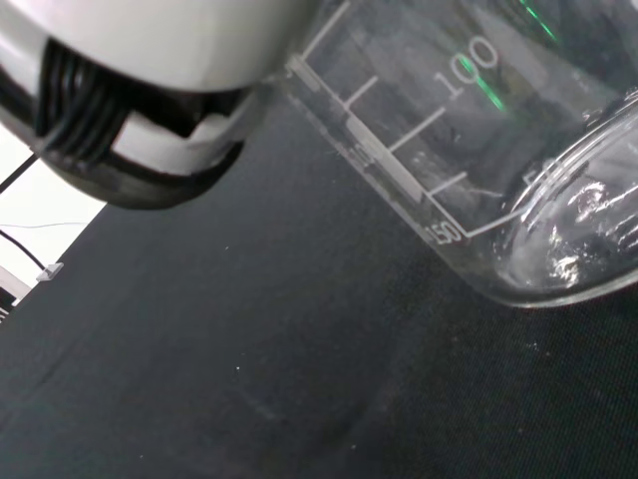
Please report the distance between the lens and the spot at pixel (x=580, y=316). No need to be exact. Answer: about 124 mm
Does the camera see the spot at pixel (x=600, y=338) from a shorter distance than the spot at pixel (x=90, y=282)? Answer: yes
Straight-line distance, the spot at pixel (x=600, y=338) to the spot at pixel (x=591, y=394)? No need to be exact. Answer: about 12 mm
